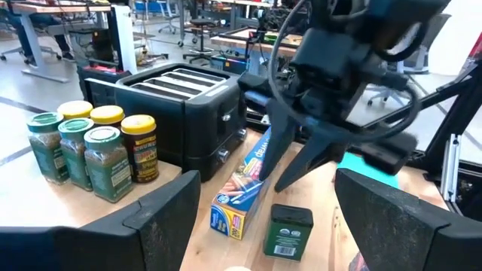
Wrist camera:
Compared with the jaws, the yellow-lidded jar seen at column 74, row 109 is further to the left in the image.
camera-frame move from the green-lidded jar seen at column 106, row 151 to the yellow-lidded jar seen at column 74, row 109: 86 millimeters to the left, 65 millimeters up and 59 millimeters forward
